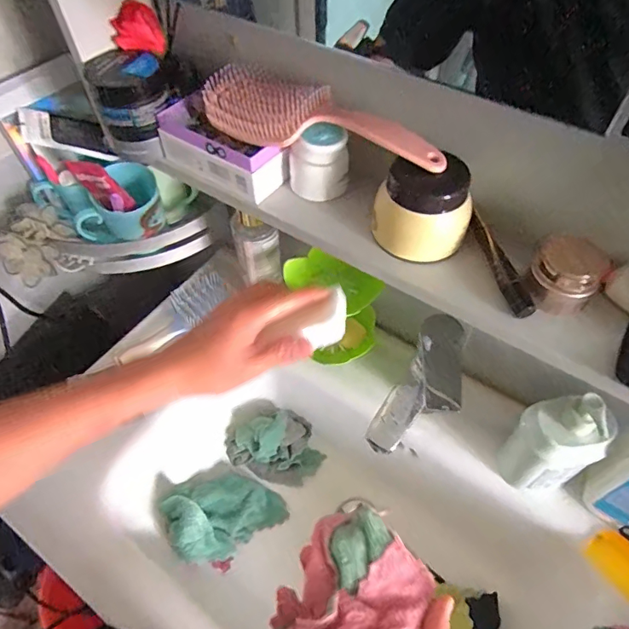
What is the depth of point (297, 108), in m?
0.399
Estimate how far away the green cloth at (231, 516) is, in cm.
62.1
